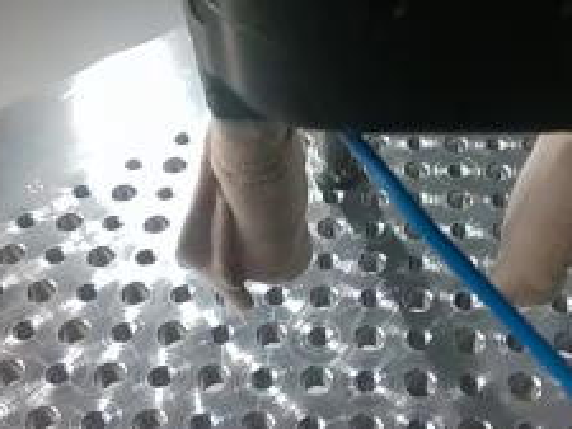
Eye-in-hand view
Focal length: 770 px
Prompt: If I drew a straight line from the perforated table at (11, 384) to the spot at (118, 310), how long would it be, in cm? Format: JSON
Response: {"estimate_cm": 3.4}

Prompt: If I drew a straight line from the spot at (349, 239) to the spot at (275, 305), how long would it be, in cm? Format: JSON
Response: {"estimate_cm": 3.4}

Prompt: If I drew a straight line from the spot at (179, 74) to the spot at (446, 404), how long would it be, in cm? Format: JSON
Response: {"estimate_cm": 17.3}

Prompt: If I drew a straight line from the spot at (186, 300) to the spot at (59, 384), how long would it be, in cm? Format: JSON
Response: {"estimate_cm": 4.1}

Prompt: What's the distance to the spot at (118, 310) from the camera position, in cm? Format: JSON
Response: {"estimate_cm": 23.3}

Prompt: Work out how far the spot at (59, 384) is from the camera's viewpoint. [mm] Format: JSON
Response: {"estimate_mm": 217}

